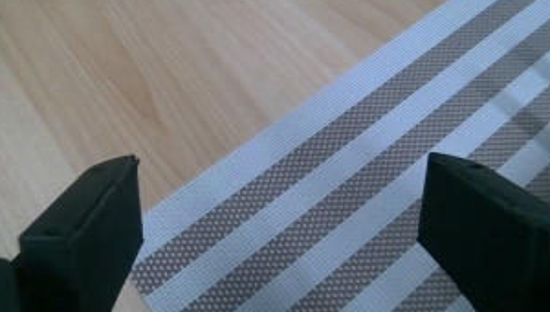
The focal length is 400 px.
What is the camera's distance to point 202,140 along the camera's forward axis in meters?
0.163

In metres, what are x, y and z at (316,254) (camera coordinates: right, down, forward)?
(0.015, 0.036, 0.149)

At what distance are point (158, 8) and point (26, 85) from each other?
0.069 meters

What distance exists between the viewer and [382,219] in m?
0.156

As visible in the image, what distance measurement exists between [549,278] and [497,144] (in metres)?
0.116

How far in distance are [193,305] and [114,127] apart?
0.079 metres

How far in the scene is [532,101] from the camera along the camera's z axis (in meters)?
0.180

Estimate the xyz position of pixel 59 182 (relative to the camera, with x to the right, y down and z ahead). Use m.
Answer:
(-0.085, 0.011, 0.152)

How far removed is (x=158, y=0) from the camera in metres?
0.187

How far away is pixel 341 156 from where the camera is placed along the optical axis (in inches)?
6.47

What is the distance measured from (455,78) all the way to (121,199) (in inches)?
6.15

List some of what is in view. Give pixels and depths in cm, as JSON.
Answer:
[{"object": "striped mat", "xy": [336, 178], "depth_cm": 16.1}]

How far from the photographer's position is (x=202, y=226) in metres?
0.149

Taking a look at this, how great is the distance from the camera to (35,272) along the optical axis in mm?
62

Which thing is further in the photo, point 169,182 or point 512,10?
point 512,10

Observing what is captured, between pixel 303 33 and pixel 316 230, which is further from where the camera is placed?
pixel 303 33

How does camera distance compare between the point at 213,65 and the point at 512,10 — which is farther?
the point at 512,10

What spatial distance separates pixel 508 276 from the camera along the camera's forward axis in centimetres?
7.4
